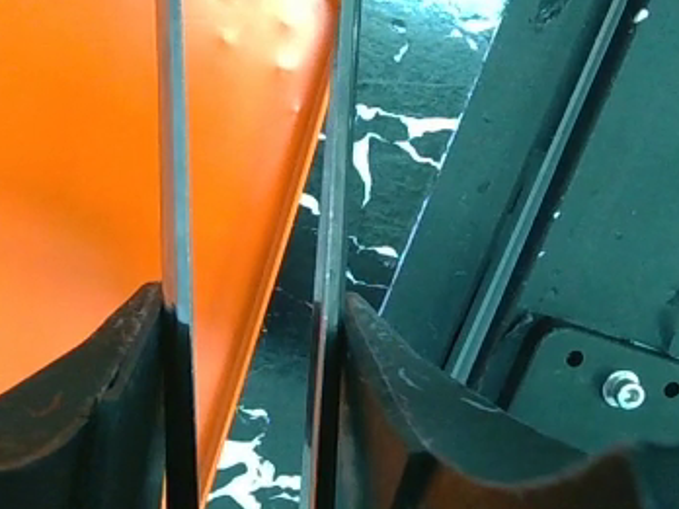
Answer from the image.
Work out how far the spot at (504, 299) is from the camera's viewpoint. 27.9 cm
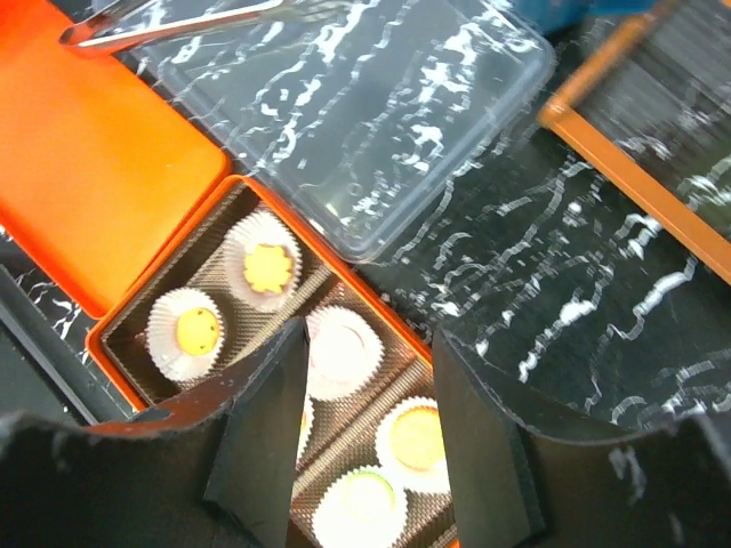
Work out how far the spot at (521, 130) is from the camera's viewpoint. 37.7 cm
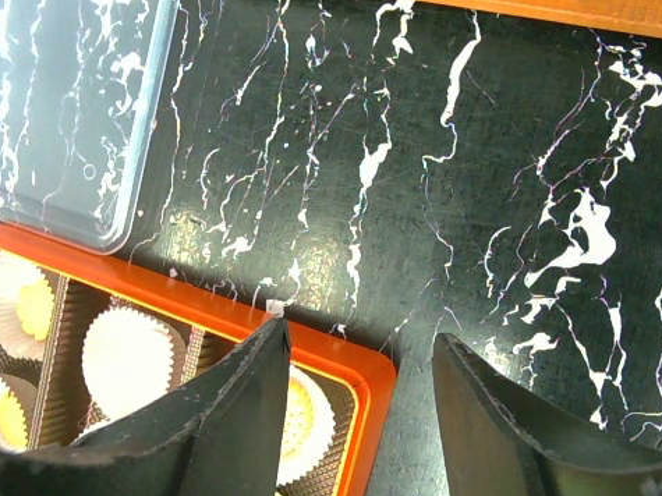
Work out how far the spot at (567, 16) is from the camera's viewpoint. 26.1 cm
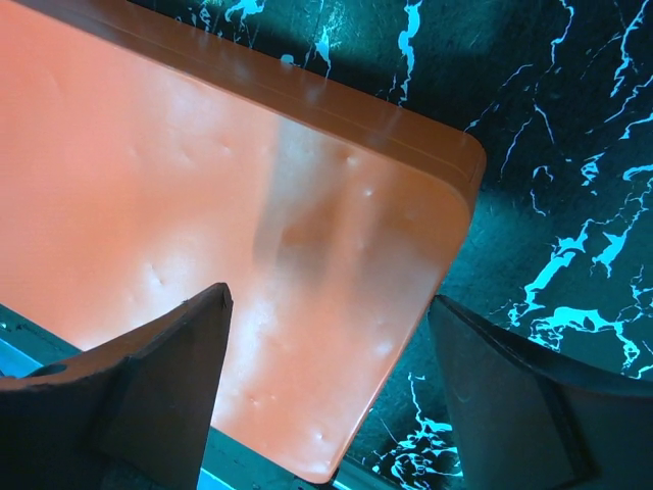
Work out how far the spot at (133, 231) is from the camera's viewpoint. 18.5 cm
